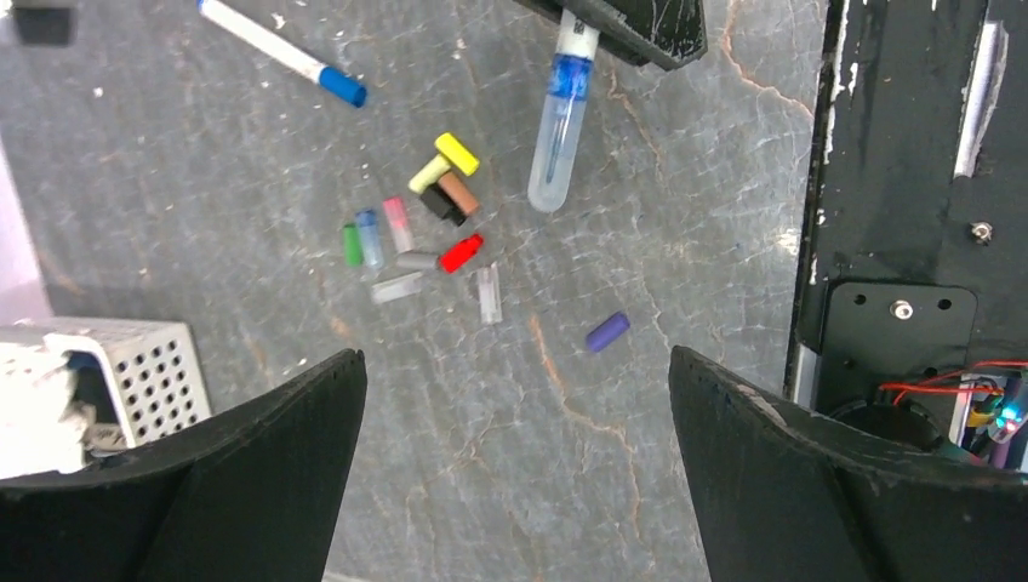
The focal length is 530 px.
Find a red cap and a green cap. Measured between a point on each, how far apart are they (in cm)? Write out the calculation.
Red cap: pixel (458, 255), depth ≈ 36.5 cm
Green cap: pixel (352, 239), depth ≈ 39.3 cm
Offset in the image plane ≈ 8.5 cm
Depth offset = 39.3 - 36.5 = 2.8 cm
Distance = sqrt(offset in the image plane^2 + depth offset^2) = sqrt(8.5^2 + 2.8^2) = 8.9 cm
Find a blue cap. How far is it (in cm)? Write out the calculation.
Position in the image: (348, 90)
Opposite edges: (320, 73), (365, 99)
Size in pixels = sqrt((365 - 320)^2 + (99 - 73)^2) = 52 px
Actual size ≈ 3.5 cm
Distance from the camera = focal length * actual size / size in pixels = 530 * 3.5 / 52 = 35.7 cm
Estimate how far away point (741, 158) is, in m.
0.301
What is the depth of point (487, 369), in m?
0.395
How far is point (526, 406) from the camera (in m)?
0.394
